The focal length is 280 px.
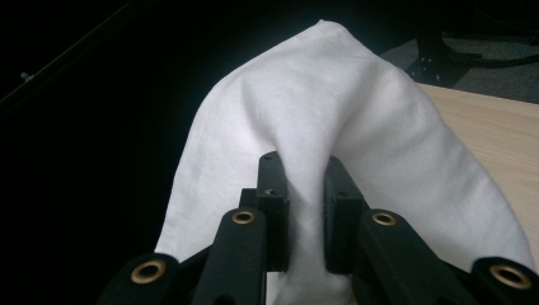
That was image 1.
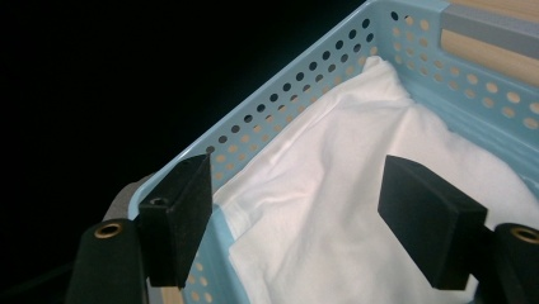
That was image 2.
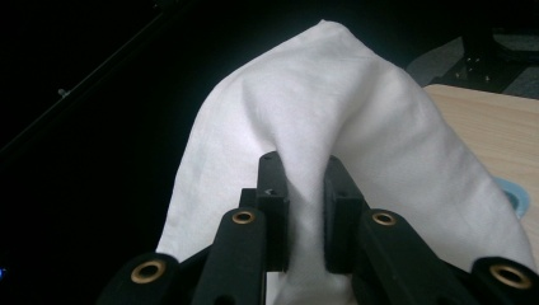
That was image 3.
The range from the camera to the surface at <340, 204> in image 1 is 7.5 cm.
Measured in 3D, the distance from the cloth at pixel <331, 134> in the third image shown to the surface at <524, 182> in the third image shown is 34.3 cm.
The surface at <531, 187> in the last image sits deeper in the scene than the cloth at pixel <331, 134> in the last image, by 20.6 cm.
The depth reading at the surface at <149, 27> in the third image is 70.1 cm.
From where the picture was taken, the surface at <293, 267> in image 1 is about 8.2 cm away.
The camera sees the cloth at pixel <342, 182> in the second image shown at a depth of 20.5 cm.
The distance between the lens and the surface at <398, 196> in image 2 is 8.9 cm.
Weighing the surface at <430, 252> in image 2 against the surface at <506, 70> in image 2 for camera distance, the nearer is the surface at <430, 252> in image 2.
